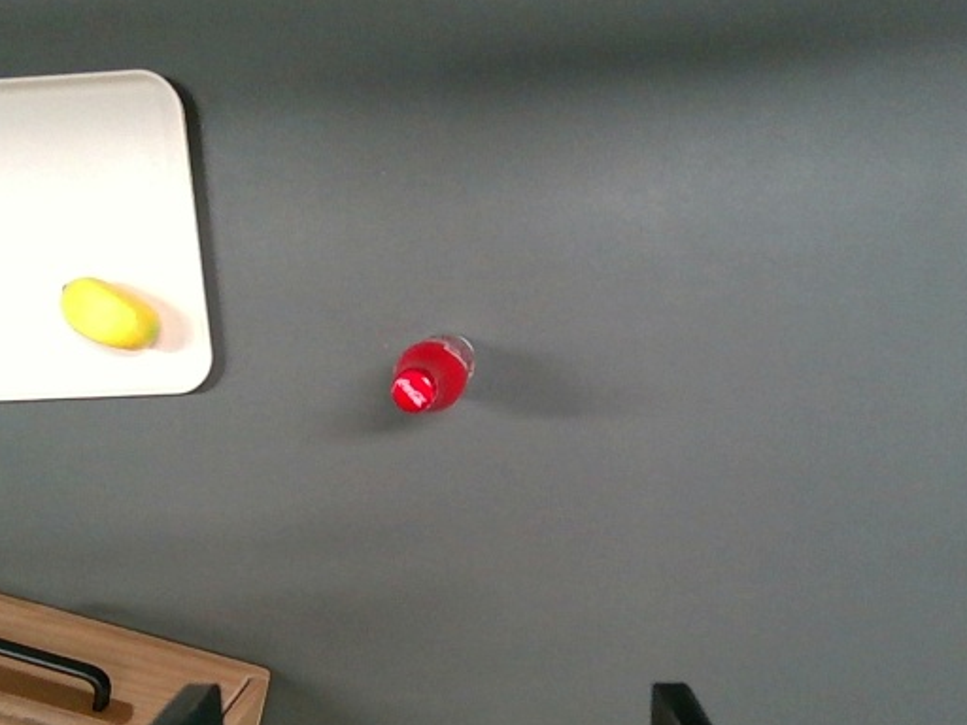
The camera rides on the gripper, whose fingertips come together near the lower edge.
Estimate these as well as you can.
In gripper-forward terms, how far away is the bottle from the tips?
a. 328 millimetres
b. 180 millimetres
a
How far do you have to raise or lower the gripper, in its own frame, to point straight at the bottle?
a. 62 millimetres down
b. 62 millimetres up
b
